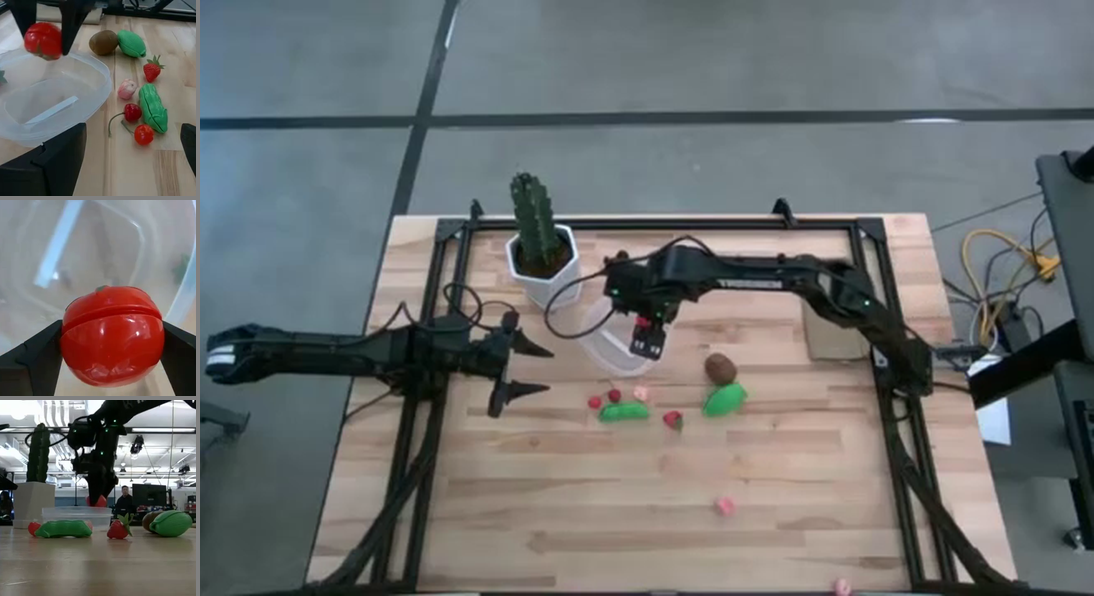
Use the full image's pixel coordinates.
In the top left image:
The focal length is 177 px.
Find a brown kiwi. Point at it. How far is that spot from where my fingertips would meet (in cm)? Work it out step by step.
Where the fingertips would meet: at (135, 129), depth ≈ 11.0 cm
Brown kiwi: at (103, 42), depth ≈ 35.7 cm
Forward = object depth − fingertip depth = 35.7 − 11.0 = 24.7 cm
Right of the fingertips ≈ -4.1 cm
Down from the fingertips ≈ -13.3 cm
Total distance = √(forward² + right² + down²) = √(24.7² + (-4.1)² + (-13.3)²) = 28.4 cm
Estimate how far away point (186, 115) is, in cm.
25.1
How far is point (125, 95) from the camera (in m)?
0.27
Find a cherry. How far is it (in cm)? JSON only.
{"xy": [132, 111], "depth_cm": 23.6}
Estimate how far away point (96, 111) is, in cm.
24.7
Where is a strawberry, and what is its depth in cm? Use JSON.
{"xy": [152, 69], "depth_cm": 30.5}
